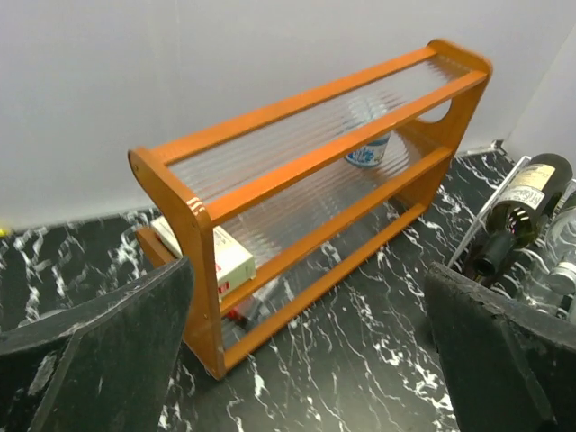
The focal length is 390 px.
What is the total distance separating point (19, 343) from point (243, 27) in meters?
0.586

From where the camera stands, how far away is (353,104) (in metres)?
0.447

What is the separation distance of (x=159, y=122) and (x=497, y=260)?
533 millimetres

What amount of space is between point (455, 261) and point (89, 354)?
25.60 inches

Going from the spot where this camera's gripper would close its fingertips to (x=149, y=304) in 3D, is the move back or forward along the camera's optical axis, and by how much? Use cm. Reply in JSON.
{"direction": "back", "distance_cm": 3.6}

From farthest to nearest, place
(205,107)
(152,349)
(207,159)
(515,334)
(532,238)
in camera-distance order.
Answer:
(205,107) > (532,238) > (207,159) > (152,349) > (515,334)

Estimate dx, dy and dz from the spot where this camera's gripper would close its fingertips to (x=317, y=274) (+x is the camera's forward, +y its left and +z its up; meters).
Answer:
(0.480, -0.041, -0.075)

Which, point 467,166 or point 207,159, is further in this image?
point 467,166

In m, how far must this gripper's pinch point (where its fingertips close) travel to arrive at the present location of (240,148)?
0.250

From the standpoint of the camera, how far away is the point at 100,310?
0.094 m

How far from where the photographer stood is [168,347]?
0.127 meters

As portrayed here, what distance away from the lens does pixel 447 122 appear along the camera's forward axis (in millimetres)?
612

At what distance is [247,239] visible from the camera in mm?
467

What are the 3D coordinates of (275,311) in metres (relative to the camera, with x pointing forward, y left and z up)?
(0.574, 0.017, -0.141)

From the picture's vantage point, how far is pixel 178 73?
1.930 ft

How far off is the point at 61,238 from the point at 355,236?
48.5cm

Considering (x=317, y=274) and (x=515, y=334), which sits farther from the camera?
(x=317, y=274)

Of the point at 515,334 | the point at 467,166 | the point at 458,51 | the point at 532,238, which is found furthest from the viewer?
the point at 467,166

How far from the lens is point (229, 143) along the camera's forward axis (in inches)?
14.85

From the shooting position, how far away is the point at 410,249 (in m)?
0.680

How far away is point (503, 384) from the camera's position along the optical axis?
3.28 inches

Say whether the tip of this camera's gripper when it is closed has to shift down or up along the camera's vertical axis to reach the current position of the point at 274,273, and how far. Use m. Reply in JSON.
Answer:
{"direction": "down", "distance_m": 0.044}

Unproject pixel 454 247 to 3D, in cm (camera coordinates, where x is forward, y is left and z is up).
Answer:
(69.1, -30.5, -5.8)

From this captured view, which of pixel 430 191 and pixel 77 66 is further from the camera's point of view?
pixel 430 191

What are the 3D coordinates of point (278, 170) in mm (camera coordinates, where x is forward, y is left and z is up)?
(346, 8, 40)

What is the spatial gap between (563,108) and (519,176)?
1.256ft

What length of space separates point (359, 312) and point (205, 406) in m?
0.250
